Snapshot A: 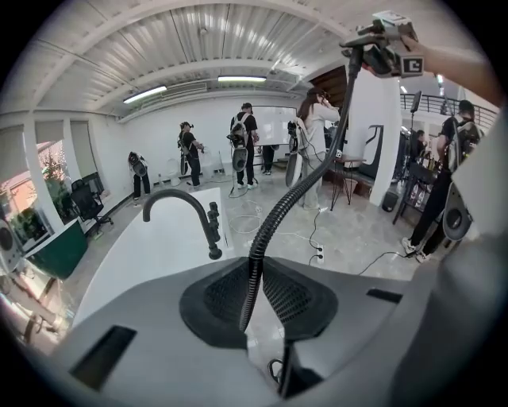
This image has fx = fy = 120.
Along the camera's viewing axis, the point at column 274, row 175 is 316 centimeters out.
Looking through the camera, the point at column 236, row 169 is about 216 centimeters away.
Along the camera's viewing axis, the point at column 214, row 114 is 314 centimeters out.
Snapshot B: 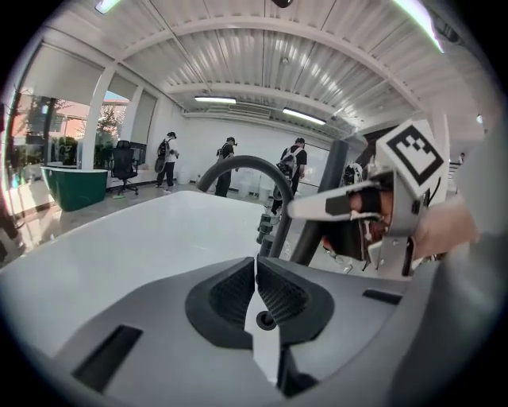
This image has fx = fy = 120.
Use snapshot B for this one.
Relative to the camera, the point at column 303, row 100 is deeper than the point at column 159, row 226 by 149 centimeters.
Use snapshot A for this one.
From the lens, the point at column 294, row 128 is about 121 centimeters away.
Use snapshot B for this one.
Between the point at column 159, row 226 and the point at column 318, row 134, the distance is 441 centimeters.
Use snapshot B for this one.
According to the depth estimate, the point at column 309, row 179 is 252 centimeters from the camera.
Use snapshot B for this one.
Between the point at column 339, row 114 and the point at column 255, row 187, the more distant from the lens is the point at column 255, row 187.
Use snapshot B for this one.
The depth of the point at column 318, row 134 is 331 centimeters.
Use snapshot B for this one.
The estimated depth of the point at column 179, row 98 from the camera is 260 centimeters.
